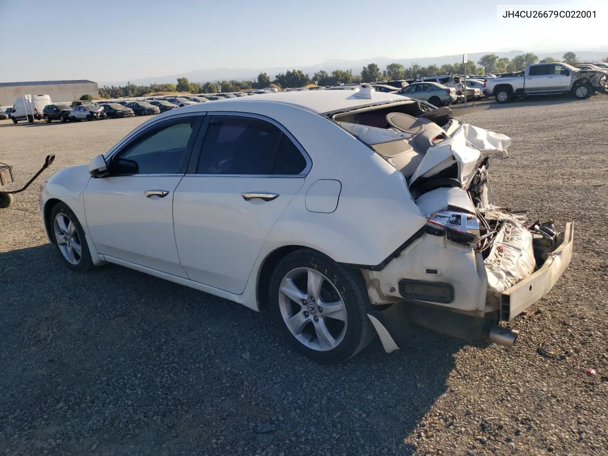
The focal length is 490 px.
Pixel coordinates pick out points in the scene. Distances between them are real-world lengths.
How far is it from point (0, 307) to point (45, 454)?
235cm

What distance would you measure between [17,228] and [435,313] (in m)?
6.47

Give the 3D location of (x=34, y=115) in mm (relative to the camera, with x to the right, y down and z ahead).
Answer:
(-23488, -9847, 42844)

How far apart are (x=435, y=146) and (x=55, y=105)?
44.3m

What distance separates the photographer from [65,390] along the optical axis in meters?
3.23

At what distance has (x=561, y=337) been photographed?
347 cm

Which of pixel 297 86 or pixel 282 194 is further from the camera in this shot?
pixel 297 86

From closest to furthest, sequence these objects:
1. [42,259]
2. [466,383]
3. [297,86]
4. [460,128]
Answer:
1. [466,383]
2. [460,128]
3. [42,259]
4. [297,86]

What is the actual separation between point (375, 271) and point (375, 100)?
1692 mm

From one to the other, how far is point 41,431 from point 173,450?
85cm

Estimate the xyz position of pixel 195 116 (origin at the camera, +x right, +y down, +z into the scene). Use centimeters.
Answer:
(-87, -90, 396)

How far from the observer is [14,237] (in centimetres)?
666

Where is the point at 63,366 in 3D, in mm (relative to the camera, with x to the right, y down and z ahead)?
(-1720, 993, 3510)

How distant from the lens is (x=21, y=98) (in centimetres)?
4188

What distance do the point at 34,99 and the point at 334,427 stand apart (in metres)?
47.6

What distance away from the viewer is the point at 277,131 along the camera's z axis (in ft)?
11.4

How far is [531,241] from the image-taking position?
12.5 feet

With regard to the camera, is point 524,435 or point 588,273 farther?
point 588,273

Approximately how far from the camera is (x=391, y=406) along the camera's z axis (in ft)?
9.58

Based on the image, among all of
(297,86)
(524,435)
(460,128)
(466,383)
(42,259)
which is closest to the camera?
(524,435)

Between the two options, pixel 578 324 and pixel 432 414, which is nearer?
pixel 432 414

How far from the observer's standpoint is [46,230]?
5.46 m

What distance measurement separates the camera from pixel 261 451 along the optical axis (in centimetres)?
262
